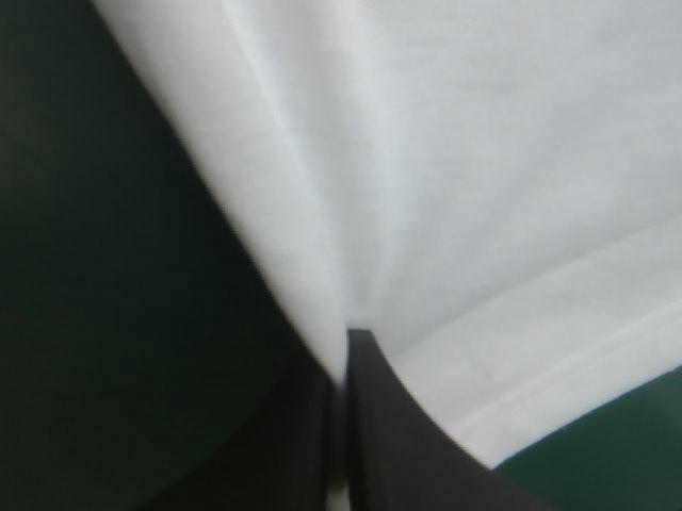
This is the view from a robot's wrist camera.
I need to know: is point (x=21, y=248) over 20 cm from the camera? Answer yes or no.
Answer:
no
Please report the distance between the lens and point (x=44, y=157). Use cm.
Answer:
About 9.5 cm from the camera.
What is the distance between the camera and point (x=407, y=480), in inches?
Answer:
Somewhere near 2.5 in.
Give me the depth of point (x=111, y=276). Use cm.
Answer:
I'd say 10.9 cm.
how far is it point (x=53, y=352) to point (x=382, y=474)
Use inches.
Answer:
I get 3.2 in.
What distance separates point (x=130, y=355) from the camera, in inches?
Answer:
Estimated at 4.7 in.
